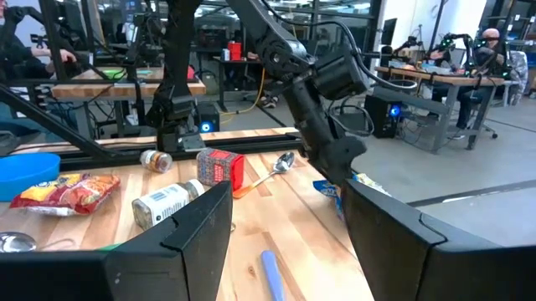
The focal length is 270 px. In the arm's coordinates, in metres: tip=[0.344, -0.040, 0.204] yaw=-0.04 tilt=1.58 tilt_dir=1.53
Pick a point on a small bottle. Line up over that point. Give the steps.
Small bottle: pixel (157, 205)
Where the gripper would land: below the image
Error right in the image: about -0.174 m
Error up in the image: about 0.256 m
Image right, in the arm's axes = (cos(yaw), sin(yaw)) = (cos(-0.04), sin(-0.04)) = (0.999, -0.040)
Image up, in the arm's axes = (-sin(yaw), cos(yaw)) = (0.040, 0.999)
Move = error right * image right + error up * image up = -0.174 * (0.999, -0.040) + 0.256 * (0.040, 0.999) = (-0.164, 0.263) m
New position = tip + move = (0.344, -0.040) + (-0.164, 0.263) = (0.180, 0.223) m
Length of the move = sqrt((-0.164)^2 + 0.263^2) = 0.310 m
Lined up to begin with (within 0.02 m)? 0.310 >= 0.02, so no
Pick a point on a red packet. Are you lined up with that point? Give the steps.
Red packet: pixel (220, 163)
Where the gripper would land: below the image
Error right in the image: about -0.097 m
Error up in the image: about 0.376 m
Image right, in the arm's axes = (cos(yaw), sin(yaw)) = (cos(-0.04), sin(-0.04)) = (0.999, -0.040)
Image up, in the arm's axes = (-sin(yaw), cos(yaw)) = (0.040, 0.999)
Move = error right * image right + error up * image up = -0.097 * (0.999, -0.040) + 0.376 * (0.040, 0.999) = (-0.082, 0.380) m
New position = tip + move = (0.344, -0.040) + (-0.082, 0.380) = (0.262, 0.340) m
Length of the move = sqrt((-0.082)^2 + 0.380^2) = 0.389 m
Lined up (within 0.02 m)? 0.389 >= 0.02, so no
